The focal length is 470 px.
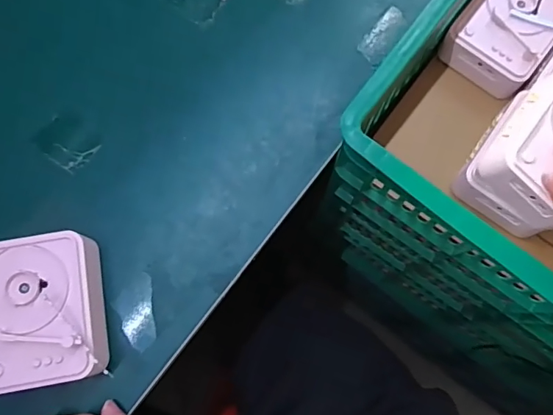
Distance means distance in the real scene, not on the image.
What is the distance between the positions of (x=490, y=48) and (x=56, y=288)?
48.1 cm

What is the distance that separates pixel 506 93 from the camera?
0.507 metres

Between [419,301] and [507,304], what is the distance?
0.242m

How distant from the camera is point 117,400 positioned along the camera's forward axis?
16.08 inches

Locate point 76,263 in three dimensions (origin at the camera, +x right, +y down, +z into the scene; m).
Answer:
(-0.170, 0.048, 0.396)

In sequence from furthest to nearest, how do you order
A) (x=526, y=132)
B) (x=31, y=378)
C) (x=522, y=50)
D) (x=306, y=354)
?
(x=306, y=354) → (x=522, y=50) → (x=526, y=132) → (x=31, y=378)

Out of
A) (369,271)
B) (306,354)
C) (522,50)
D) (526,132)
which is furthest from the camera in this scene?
(369,271)

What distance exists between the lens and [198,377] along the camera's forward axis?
0.696m

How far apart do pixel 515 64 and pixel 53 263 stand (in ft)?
1.601

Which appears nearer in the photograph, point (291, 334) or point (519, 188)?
point (519, 188)

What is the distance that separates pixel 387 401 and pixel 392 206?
0.230 meters

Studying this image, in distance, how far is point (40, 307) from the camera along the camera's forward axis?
39.0cm

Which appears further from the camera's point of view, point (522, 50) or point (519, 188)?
point (522, 50)

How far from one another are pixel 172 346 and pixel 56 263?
124 millimetres

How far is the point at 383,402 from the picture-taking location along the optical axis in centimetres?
53.2

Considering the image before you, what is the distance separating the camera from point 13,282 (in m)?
0.389

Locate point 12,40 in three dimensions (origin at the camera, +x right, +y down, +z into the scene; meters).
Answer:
(-0.367, -0.231, 0.662)

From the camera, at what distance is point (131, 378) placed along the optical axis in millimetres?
415

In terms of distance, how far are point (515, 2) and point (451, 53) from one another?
0.081 m

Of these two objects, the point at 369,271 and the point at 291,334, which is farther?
the point at 369,271

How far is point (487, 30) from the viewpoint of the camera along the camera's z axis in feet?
1.639

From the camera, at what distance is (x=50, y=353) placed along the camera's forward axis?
1.240ft

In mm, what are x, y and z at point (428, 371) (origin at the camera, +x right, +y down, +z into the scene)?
(370, 401, 1129)
